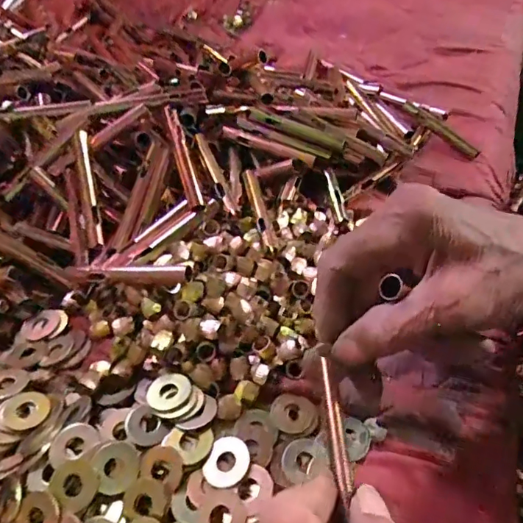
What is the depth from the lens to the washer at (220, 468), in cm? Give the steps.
Opposite edges: (226, 436), (226, 488)
Real span parallel to the image plane: about 2.8 cm
Span in pixels = 488 - 436 = 52 px
Focal length: about 470 px
Depth = focal length * real span / span in pixels = 470 * 2.8 / 52 = 25.3 cm
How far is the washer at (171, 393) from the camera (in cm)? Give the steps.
Opposite edges: (146, 393), (191, 393)
Real span parallel to the image plane: about 2.6 cm
Span in pixels = 191 - 146 = 45 px
Depth = focal length * real span / span in pixels = 470 * 2.6 / 45 = 27.2 cm
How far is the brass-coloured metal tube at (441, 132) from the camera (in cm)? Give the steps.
Opposite edges: (404, 103), (478, 155)
Real span parallel to the image plane: about 8.4 cm
Span in pixels = sqrt((478 - 404)^2 + (155 - 103)^2) = 90 px
Depth = focal length * real span / span in pixels = 470 * 8.4 / 90 = 43.9 cm
